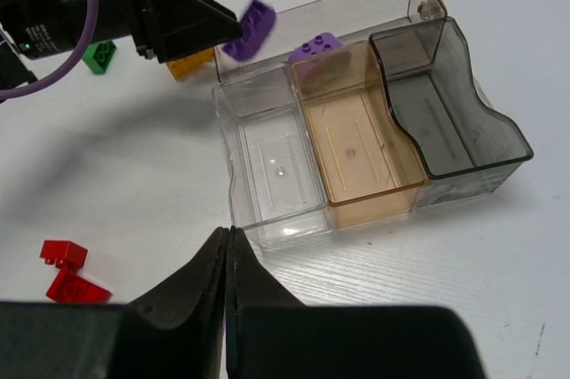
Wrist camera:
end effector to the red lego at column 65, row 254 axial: 12.1 centimetres
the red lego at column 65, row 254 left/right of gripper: left
